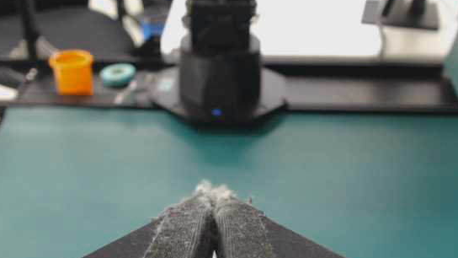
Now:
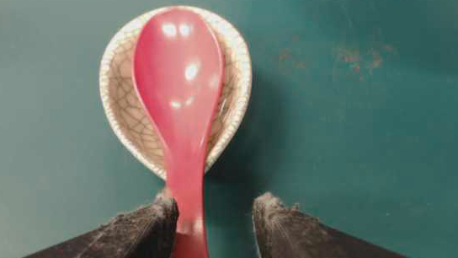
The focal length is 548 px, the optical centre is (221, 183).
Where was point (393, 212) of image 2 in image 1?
out of view
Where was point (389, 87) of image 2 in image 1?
out of view
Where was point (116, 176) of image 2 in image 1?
out of view
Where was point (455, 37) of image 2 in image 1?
out of view
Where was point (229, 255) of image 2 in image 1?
out of view
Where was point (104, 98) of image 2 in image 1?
out of view
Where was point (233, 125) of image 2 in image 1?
out of view
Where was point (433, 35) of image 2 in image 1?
out of view
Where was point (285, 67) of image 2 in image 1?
out of view
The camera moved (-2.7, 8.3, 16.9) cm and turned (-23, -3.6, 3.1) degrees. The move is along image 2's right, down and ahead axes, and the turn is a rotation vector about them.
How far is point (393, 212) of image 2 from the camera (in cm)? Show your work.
Same point in image 1: out of view, so can't triangulate
Depth ~ 22.6 cm
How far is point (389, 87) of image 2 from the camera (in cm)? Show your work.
Same point in image 1: out of view, so can't triangulate
Depth ~ 26.1 cm
